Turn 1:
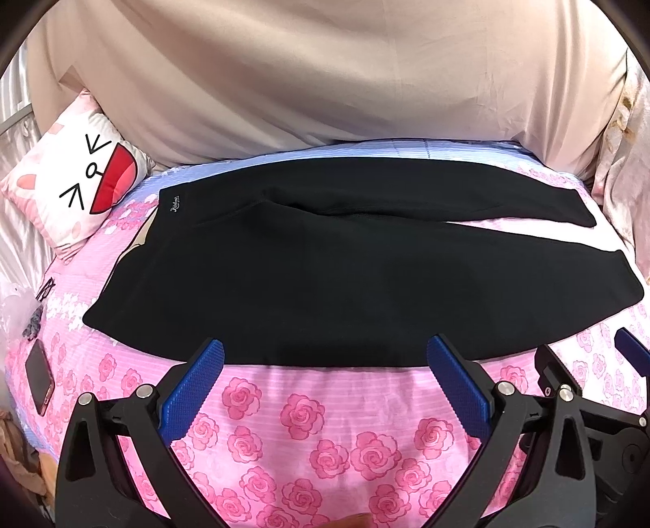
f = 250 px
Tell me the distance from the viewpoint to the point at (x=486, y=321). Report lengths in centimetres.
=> 20.5 centimetres.
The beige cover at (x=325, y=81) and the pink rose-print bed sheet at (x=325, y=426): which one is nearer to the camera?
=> The pink rose-print bed sheet.
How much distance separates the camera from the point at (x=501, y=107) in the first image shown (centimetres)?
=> 33.4 centimetres.
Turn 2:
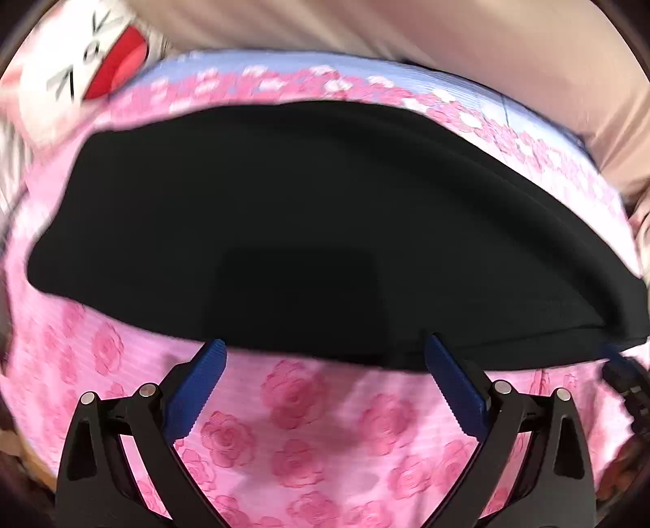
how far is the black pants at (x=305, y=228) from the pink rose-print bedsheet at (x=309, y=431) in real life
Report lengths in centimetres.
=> 12.5 centimetres.
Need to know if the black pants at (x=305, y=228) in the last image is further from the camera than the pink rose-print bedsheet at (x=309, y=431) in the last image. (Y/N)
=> Y.
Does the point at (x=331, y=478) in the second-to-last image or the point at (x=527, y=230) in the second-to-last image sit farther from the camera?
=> The point at (x=527, y=230) in the second-to-last image.
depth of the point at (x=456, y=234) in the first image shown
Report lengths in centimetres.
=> 28.6 centimetres.
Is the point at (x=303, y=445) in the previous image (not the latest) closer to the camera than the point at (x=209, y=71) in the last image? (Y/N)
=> Y.
